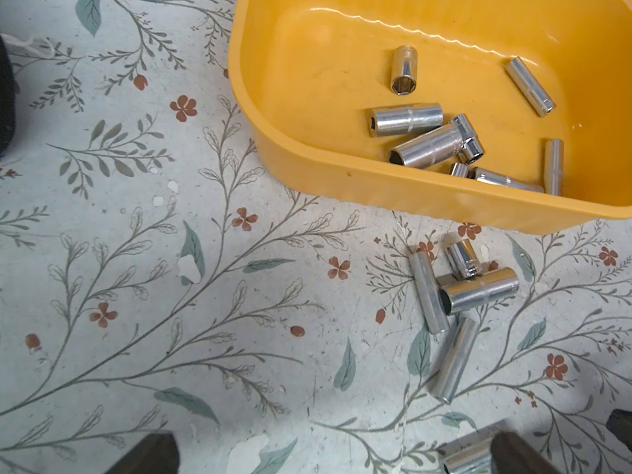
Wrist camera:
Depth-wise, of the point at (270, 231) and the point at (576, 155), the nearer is the point at (270, 231).
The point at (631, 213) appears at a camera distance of 174mm.
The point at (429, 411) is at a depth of 198mm.
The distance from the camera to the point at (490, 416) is 200mm.
